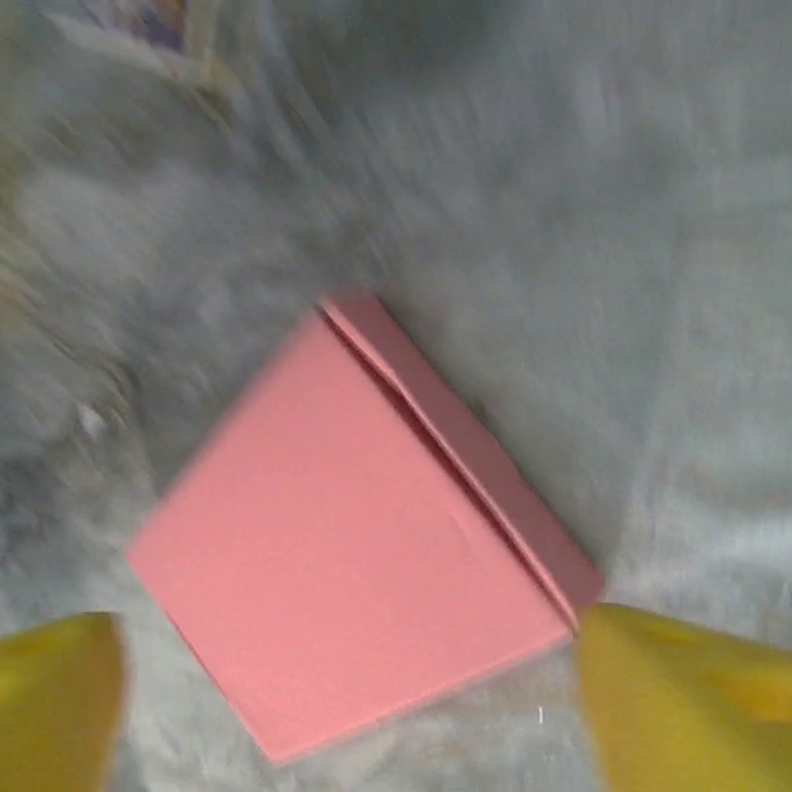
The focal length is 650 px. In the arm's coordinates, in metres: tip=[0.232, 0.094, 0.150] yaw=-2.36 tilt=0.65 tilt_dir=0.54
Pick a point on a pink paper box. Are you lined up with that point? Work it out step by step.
Pink paper box: pixel (353, 556)
Spot straight below the gripper: (609, 402)
Error right in the picture ≈ -0.075 m
Error up in the picture ≈ -0.063 m
Picture right, in the arm's axes = (cos(yaw), sin(yaw)) = (cos(-2.36), sin(-2.36)) = (-0.710, -0.704)
Picture up, in the arm's axes = (-sin(yaw), cos(yaw)) = (0.704, -0.710)
Move = error right × picture right + error up × picture up = -0.075 × (-0.710, -0.704) + (-0.063) × (0.704, -0.710) = (0.009, 0.098) m
Goal = tip + move = (0.232, 0.094) + (0.009, 0.098) = (0.241, 0.192) m
Distance to move = √(0.009² + 0.098²) = 0.098 m
Lined up (within 0.02 m)? 0.098 ≥ 0.02, so no
